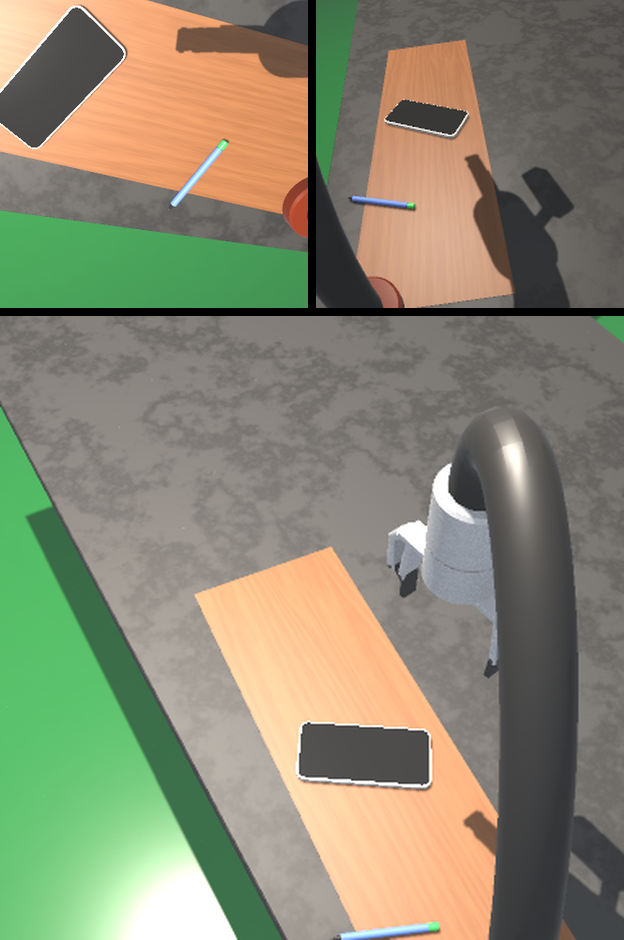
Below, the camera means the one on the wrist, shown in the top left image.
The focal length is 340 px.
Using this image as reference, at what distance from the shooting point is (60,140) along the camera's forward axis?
39.6 centimetres

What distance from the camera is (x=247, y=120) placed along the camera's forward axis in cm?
42.3

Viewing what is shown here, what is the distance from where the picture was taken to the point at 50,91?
1.183ft

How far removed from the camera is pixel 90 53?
350 mm

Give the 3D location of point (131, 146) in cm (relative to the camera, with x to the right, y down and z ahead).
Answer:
(-2.8, -1.0, 41.4)

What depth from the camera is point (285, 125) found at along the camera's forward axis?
0.434 meters

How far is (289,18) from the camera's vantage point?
0.380 m

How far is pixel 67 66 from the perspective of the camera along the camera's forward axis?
1.155ft

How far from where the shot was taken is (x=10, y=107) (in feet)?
1.182

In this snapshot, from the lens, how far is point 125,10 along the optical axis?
1.135 ft
